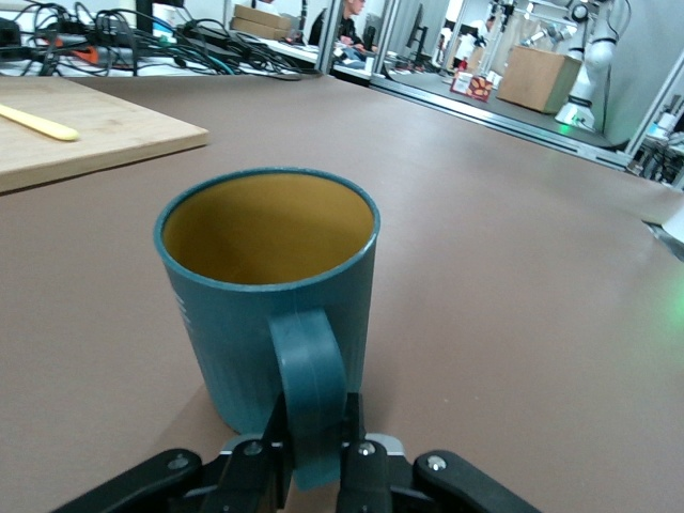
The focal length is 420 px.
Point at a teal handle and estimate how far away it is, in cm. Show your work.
Pixel: (307, 352)
Edge pixels: (286, 403), (346, 393)
Apparent size = √((346 − 286)² + (403 − 393)²) = 61 px
Actual size ≈ 1.8 cm
Distance from the camera = focal length × actual size / apparent size = 420 × 1.8 / 61 = 12.4 cm
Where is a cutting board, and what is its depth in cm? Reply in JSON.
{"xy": [122, 133], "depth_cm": 42.9}
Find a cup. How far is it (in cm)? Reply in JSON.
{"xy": [267, 248], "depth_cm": 19.8}
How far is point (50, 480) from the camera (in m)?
0.15
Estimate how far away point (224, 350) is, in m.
0.14
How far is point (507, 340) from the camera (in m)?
0.30
